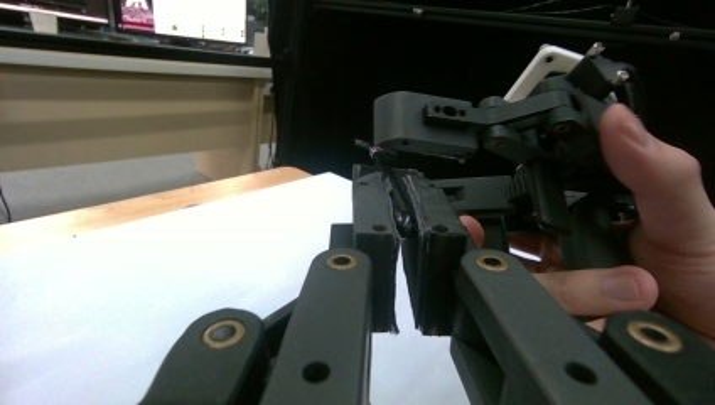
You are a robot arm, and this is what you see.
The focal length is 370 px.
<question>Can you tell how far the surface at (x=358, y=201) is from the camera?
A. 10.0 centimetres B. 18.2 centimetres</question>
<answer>A</answer>
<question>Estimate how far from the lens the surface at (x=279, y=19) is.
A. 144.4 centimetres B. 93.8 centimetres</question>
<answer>A</answer>
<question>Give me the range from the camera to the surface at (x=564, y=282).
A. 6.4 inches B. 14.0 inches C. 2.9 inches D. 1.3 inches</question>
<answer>A</answer>
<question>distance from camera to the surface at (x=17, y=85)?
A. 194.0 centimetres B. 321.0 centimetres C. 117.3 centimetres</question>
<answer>C</answer>
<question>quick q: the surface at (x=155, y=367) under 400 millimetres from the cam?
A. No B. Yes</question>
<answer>B</answer>
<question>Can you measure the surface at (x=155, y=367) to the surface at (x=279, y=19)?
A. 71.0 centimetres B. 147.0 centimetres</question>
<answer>B</answer>
